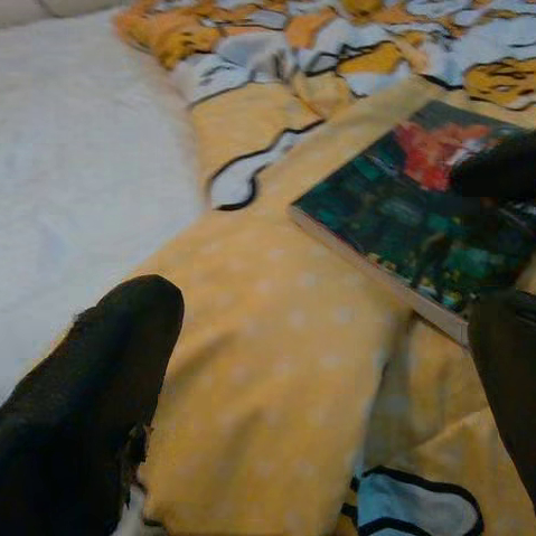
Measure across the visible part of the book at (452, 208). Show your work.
Physical size ≈ 13.8 cm
Endpoints: (368, 147), (527, 263)
Apparent size = √((527 - 368)² + (263 - 147)²) = 197 px
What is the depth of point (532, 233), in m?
0.292
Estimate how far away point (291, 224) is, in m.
0.306
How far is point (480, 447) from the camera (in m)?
0.259
